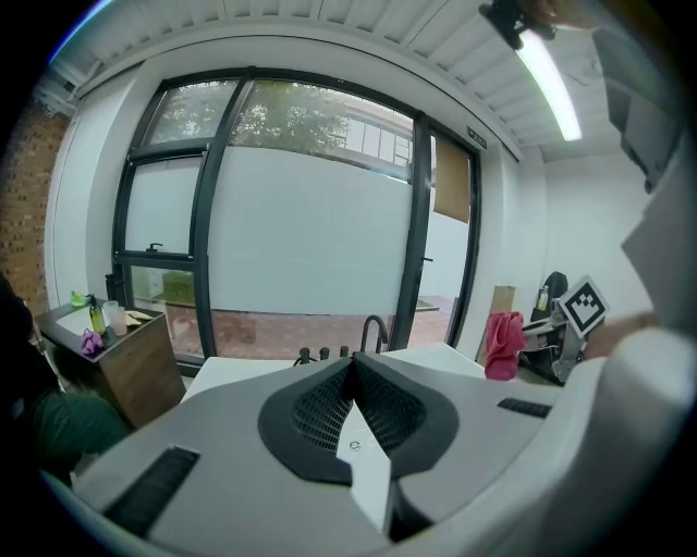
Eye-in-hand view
[request] How far back is the surface at (402, 139) relative to the surface at (225, 316), as seen by the camera?
A: 6.8 inches B: 4.8 inches
[reply] A
[request] What is the distance between the camera and the surface at (388, 378)?
A: 4.2 inches B: 2.9 inches C: 2.1 inches
[reply] B
[request] Of the two, the surface at (424, 316) and the surface at (252, 273), which one is farther back?
A: the surface at (424, 316) B: the surface at (252, 273)
[reply] A
[request] How far is it from the surface at (225, 316) over to the surface at (388, 378)?
A: 52.2 inches B: 106.7 inches C: 446.5 inches D: 218.3 inches
[reply] A
[request] depth from camera for the surface at (374, 187)
A: 11.5 inches B: 23.0 inches C: 46.2 inches
[reply] C
[request] depth from camera for the surface at (365, 256)
A: 85.8 inches B: 49.1 inches
[reply] B
